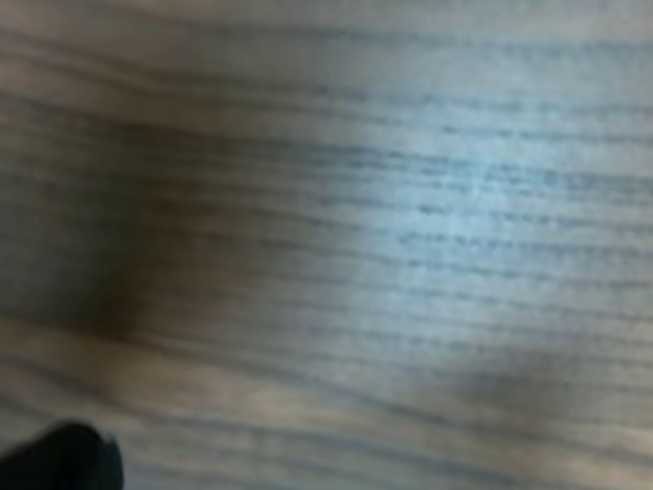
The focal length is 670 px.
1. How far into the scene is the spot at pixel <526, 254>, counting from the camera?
The spot at pixel <526, 254> sits 5.4 in from the camera.
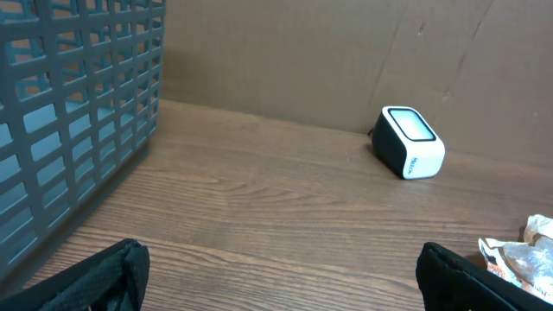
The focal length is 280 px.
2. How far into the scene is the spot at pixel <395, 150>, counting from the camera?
The spot at pixel <395, 150> sits 19.3 in from the camera.
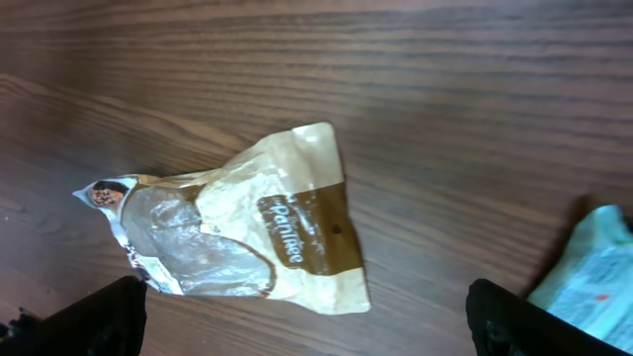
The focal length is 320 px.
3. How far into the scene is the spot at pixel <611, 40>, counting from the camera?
The spot at pixel <611, 40> sits 6.2 in from the camera.
